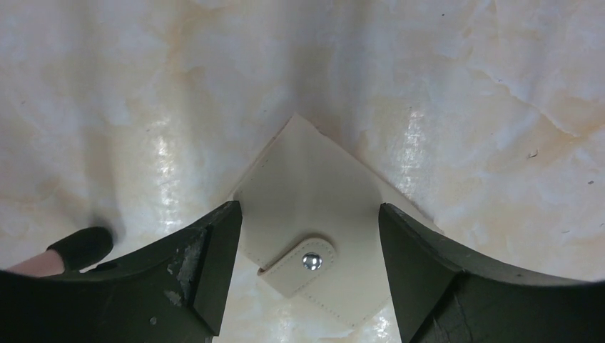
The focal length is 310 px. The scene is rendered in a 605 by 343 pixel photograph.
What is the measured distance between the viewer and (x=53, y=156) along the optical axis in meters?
0.159

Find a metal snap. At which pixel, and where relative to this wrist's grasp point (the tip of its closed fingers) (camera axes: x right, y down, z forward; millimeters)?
(309,261), offset (1, 27, 9)

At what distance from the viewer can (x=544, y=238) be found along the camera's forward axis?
17.9 cm

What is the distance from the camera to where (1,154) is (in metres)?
0.159

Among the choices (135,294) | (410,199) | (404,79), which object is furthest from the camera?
(410,199)

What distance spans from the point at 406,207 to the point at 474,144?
4.8 cm

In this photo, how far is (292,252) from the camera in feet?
0.511

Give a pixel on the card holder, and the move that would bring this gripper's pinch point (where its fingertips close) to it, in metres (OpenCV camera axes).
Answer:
(314, 206), offset (0.004, -0.002, 0.003)

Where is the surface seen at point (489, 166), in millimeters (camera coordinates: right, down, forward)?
(98, -3, 165)

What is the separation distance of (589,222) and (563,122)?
2.59 inches

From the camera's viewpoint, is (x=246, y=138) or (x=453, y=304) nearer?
(x=453, y=304)

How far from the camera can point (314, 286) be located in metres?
0.165

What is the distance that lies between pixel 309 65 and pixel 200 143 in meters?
0.068

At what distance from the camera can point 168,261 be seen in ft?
0.255

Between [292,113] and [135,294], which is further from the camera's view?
[292,113]

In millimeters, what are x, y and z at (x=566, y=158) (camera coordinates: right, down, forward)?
(139, -7, 164)

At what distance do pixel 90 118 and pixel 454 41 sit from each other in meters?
0.182

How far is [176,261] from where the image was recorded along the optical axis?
8.0 centimetres

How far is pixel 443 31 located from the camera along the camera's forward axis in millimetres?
143
